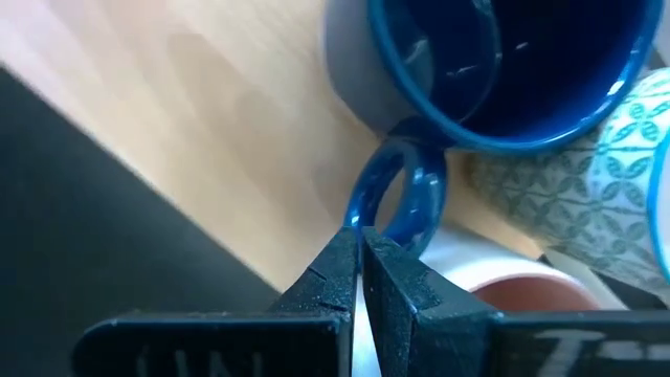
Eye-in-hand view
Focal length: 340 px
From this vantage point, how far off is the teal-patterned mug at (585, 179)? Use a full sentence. From the lens, the teal-patterned mug at (585, 179) is about 119 millimeters away.
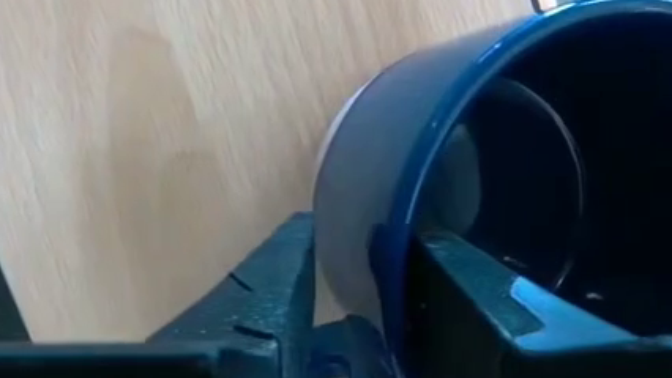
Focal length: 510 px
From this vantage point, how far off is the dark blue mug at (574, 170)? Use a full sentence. From the lens, the dark blue mug at (574, 170) is about 162 millimeters away.
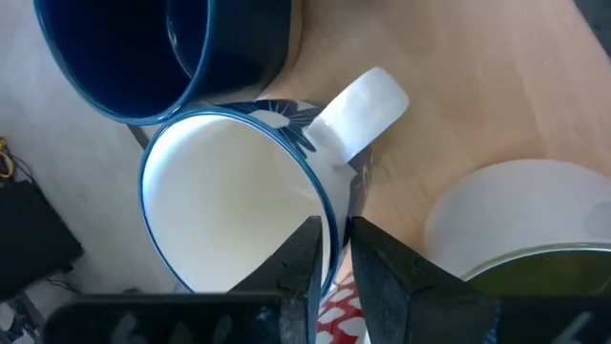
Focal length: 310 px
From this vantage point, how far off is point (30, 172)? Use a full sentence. From the lens, point (30, 172) is about 1893 millimeters away.
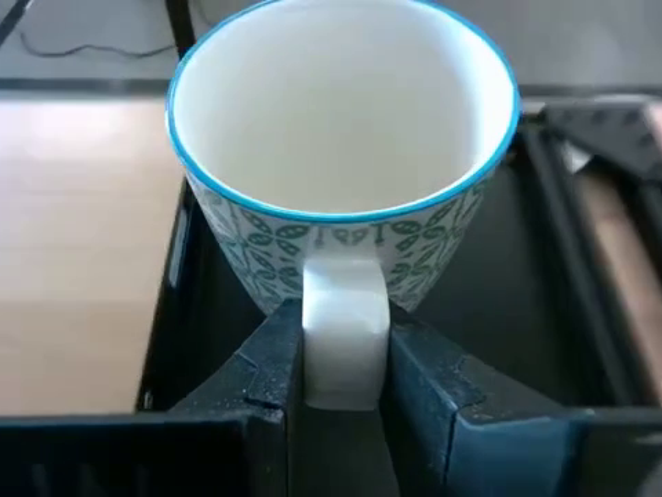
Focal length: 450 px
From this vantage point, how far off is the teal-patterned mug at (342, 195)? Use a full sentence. From the lens, the teal-patterned mug at (342, 195) is about 167 millimeters away.
